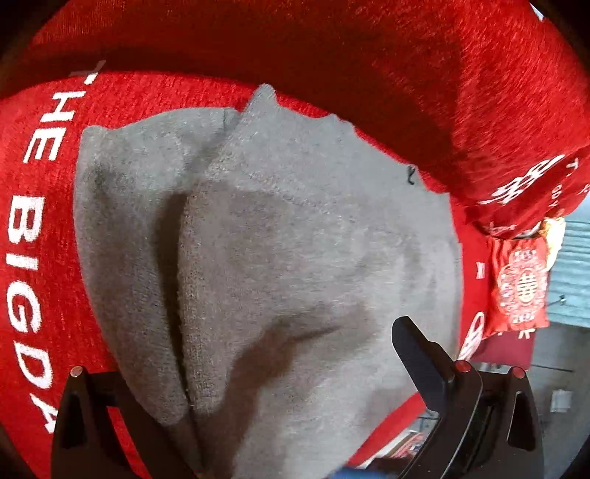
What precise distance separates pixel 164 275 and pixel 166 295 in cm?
1.1

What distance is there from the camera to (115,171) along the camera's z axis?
0.10 meters

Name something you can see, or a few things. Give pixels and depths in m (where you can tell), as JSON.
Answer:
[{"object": "red cloth", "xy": [41, 258]}, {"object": "red packet", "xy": [520, 284]}, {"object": "grey garment", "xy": [295, 258], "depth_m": 0.160}]

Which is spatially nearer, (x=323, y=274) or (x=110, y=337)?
(x=110, y=337)

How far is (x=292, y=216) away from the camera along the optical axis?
0.529 ft

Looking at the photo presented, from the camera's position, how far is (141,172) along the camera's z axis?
109 mm

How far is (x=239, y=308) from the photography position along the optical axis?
0.14 meters

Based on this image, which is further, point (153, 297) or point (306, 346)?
point (306, 346)

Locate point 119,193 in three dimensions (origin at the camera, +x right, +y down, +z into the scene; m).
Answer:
(-0.104, -0.032, 0.101)

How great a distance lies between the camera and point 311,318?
163mm

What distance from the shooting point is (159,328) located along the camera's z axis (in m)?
0.11

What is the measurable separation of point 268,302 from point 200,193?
0.08 meters

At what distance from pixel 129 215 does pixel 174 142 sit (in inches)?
2.14

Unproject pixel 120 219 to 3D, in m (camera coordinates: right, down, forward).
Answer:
(-0.101, -0.017, 0.101)

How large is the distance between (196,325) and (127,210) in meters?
0.08

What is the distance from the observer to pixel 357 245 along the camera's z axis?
193 millimetres

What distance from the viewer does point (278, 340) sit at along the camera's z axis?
0.15 meters
